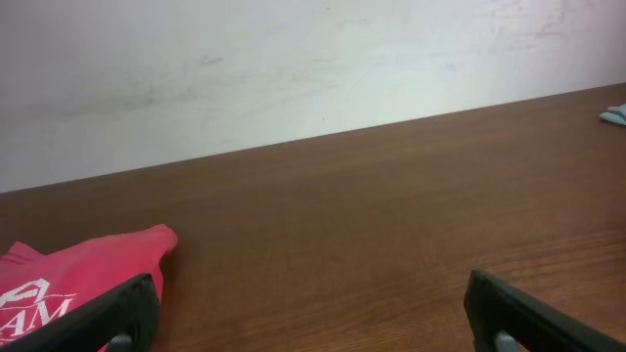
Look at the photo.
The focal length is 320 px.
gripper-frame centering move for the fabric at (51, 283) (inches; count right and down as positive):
(-9.5, 5.6)
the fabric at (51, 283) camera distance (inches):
11.4
